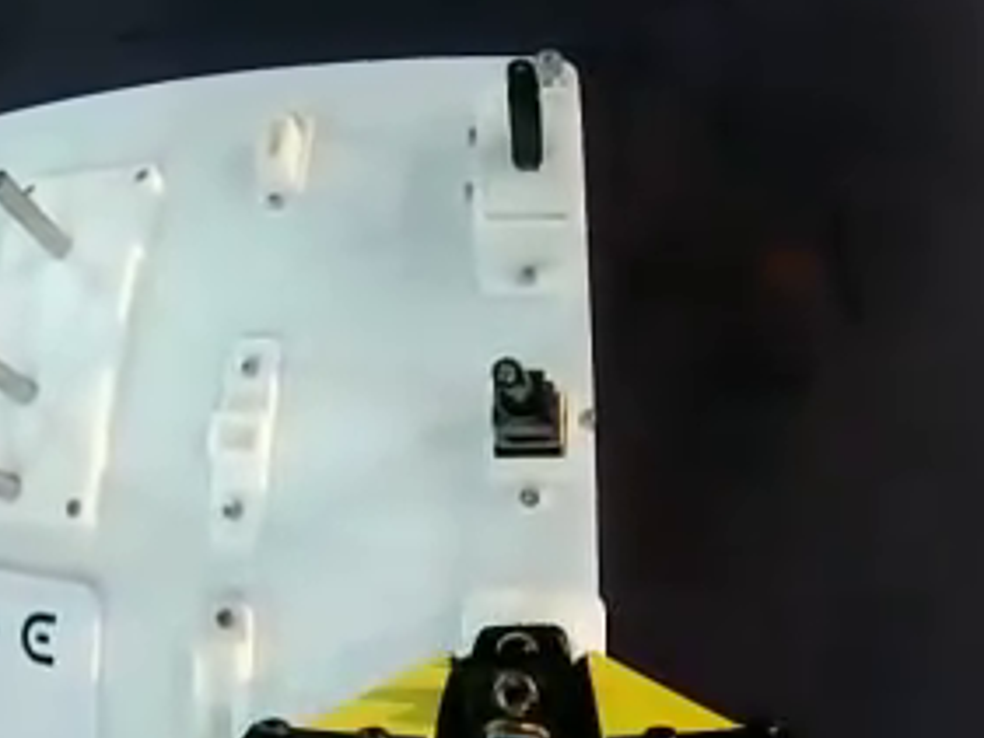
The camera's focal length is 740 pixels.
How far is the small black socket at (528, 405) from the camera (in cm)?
17.0
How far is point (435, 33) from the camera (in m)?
0.246
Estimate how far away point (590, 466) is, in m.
0.188
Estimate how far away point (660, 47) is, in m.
0.246
